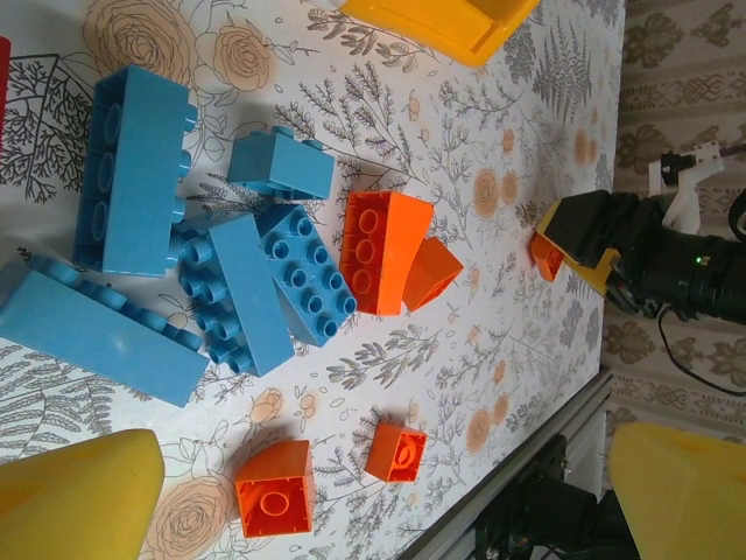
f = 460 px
What is the remaining forward travel for the fingers to reach the blue bricks at (251, 293)? Answer: The fingertips would come level with the blue bricks at (251, 293) after a forward move of 85 mm.
Based on this wrist cam shot, is the blue bricks at (251, 293) left of where the TCP is now? Answer: yes
